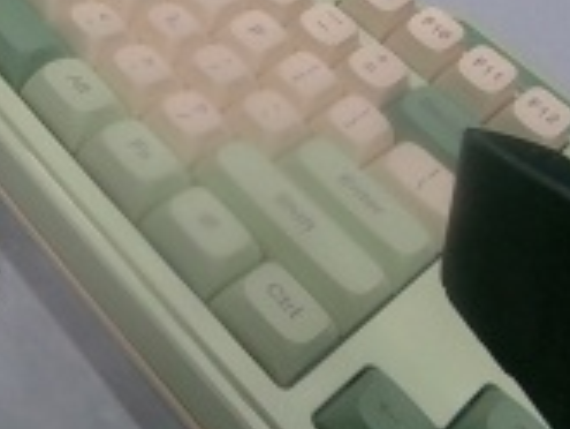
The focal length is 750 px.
**How far back from the lens is pixel x=250, y=212? [cm] Reply in plain English.**
It's about 17.0 centimeters away.

**Calculate the distance from pixel x=15, y=98 to pixel x=295, y=119. [cm] Reply in plain English.**
Somewhere around 7.0 centimeters.

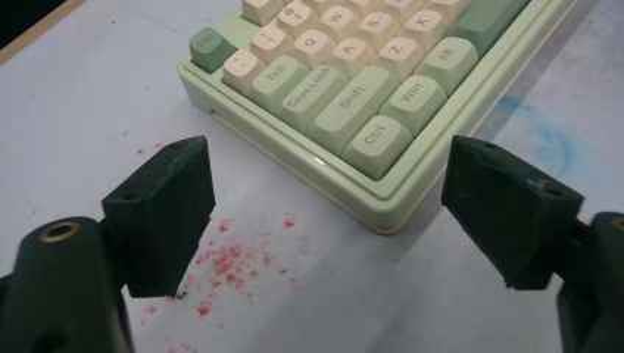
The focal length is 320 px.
**How far back from the lens is pixel x=467, y=43? [cm] Reply in plain English.**
It's about 12.7 centimeters away.

**Calculate the distance from pixel x=487, y=63 to pixel x=570, y=99. [cm] Reply in plain English.**
Somewhere around 4.1 centimeters.

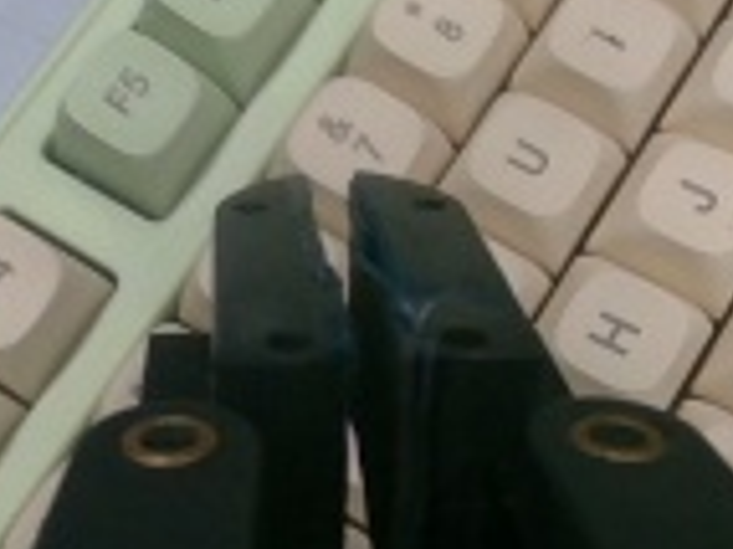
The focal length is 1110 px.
**How far back from the lens is pixel x=263, y=433? [cm] Reply in plain English.**
It's about 8.2 centimeters away.

**Calculate the distance from pixel x=304, y=238 to pixel x=617, y=289. [cm] Reply in plain English.**
Somewhere around 4.3 centimeters.

